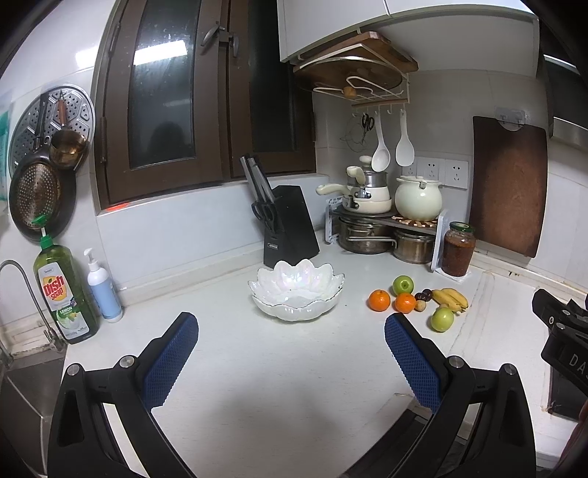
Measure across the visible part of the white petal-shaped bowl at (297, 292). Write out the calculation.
True size ≈ 18.1 cm
Opposite edges: (253, 293), (342, 287)
Size in the image = √((342 − 253)² + (293 − 287)²) = 89 px
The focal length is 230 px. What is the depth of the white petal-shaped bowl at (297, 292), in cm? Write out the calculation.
Distance = focal length × true size ÷ size in the image = 230 × 18.1 ÷ 89 = 46.8 cm
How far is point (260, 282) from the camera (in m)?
0.489
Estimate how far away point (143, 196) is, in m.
0.491
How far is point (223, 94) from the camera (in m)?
0.549
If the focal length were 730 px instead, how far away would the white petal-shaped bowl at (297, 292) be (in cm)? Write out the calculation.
Distance = focal length × true size ÷ size in the image = 730 × 18.1 ÷ 89 = 148.5 cm
